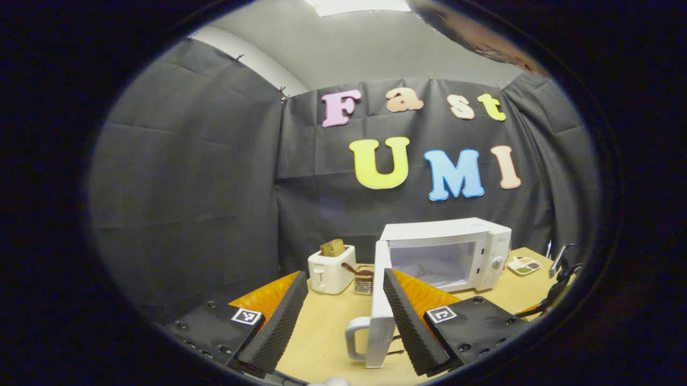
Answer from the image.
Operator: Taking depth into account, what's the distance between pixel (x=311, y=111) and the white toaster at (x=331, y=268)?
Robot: Approximately 116.9 cm.
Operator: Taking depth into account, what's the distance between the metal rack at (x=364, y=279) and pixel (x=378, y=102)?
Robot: Approximately 122.1 cm.
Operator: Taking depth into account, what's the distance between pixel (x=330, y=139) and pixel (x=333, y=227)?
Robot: Approximately 63.3 cm.
